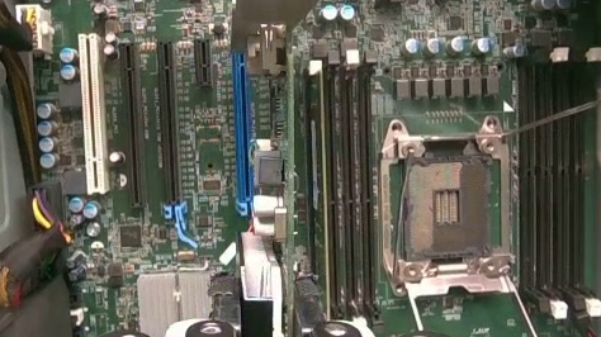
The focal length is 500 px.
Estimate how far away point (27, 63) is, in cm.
26.6
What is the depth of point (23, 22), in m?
0.247
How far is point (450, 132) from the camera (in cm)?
28.6
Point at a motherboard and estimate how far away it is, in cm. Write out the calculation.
Location: (426, 228)
Edge pixels: (63, 195), (592, 159)
Size in the image = sqrt((592 - 63)^2 + (195 - 159)^2) = 530 px
Physical size ≈ 30.7 cm
Depth = focal length * physical size / size in the image = 500 * 30.7 / 530 = 29.0 cm
